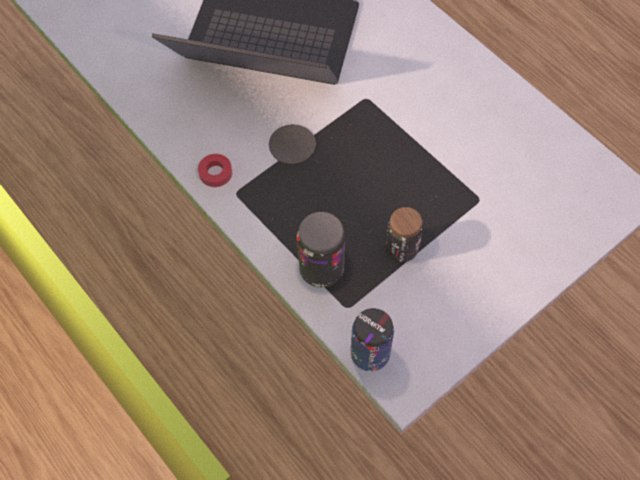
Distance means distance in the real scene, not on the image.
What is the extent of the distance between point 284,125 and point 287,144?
0.151ft

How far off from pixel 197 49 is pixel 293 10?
0.300m

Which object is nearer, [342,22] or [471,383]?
[342,22]

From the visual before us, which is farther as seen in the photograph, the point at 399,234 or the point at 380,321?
the point at 399,234

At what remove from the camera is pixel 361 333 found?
4.662 feet

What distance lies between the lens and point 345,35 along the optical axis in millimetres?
1859

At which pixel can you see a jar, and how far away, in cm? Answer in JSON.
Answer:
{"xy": [371, 339], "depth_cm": 141.6}

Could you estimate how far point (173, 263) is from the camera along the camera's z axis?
2.399 metres

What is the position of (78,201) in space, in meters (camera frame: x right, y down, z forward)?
(-0.681, -0.108, 2.493)

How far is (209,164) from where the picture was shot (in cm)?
170.9

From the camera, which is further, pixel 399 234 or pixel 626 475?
pixel 626 475

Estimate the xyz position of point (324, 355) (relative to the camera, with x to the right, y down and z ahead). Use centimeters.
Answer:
(1.2, 29.7, 227.2)

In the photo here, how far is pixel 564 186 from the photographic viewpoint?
66.74 inches

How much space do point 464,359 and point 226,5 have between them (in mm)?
918

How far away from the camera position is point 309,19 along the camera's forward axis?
1.880 m

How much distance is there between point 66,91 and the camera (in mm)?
2674

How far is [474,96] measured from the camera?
179.7 cm

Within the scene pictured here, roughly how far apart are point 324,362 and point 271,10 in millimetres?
893
